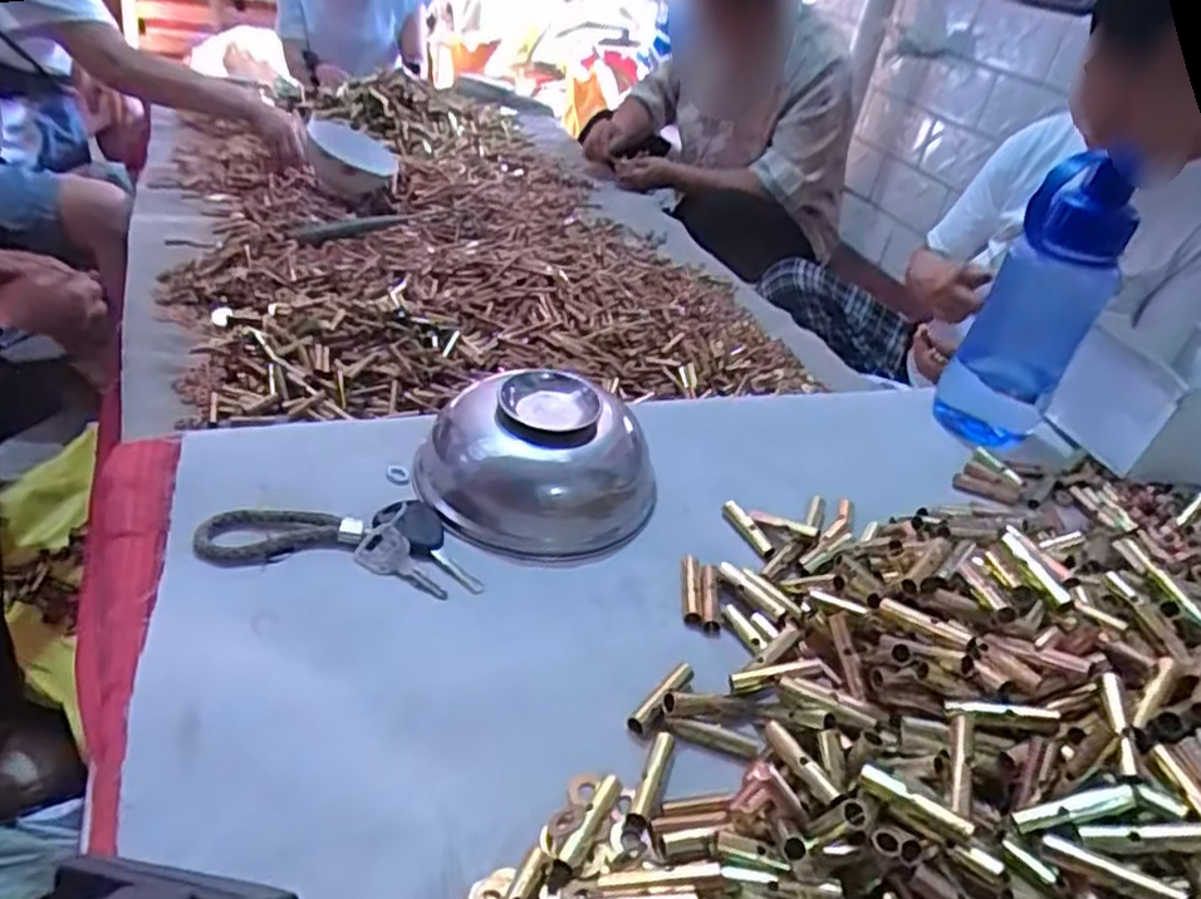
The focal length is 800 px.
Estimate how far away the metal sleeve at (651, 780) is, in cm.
33.5
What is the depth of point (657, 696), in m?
0.364
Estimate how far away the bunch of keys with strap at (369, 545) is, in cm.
41.7
